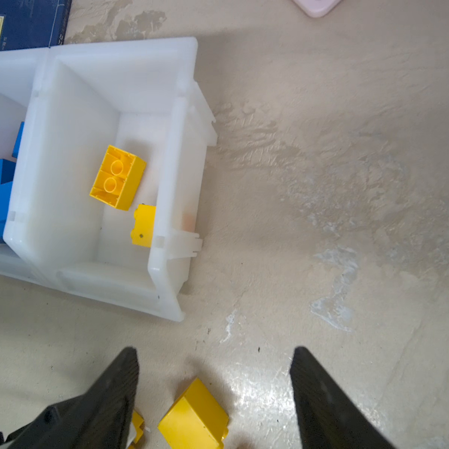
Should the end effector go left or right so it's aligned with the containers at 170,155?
Left
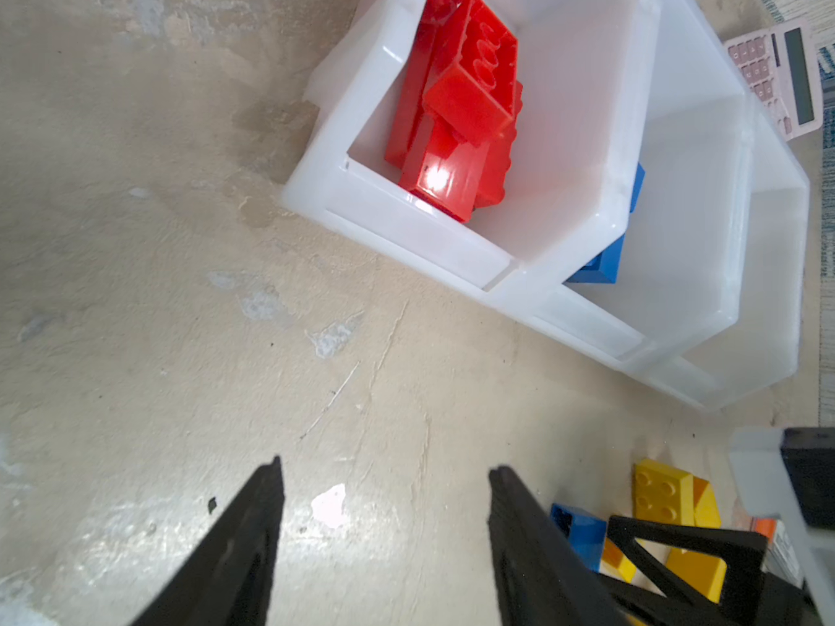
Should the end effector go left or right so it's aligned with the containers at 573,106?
Right
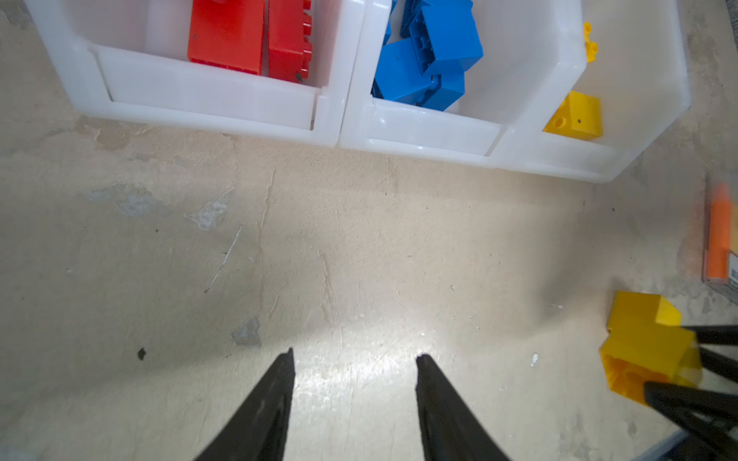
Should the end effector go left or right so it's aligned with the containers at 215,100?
Left
